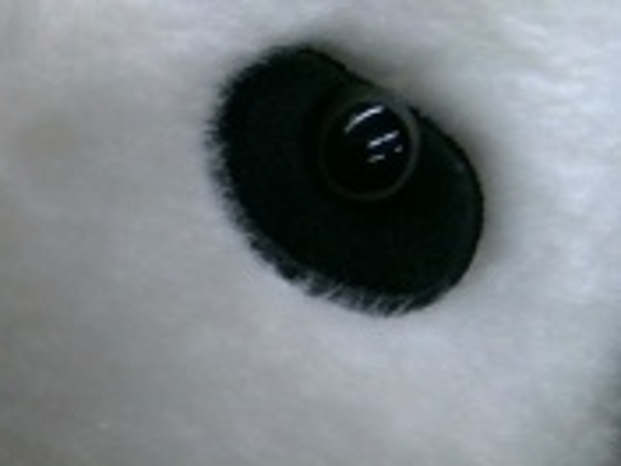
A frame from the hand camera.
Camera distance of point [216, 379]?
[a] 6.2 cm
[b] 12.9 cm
a
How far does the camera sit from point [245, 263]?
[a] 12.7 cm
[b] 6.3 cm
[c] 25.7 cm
b
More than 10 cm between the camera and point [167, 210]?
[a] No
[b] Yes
a
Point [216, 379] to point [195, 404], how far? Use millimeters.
3 mm
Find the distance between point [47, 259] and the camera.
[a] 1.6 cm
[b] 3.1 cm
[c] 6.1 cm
c
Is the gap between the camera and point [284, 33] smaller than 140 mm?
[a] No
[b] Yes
b
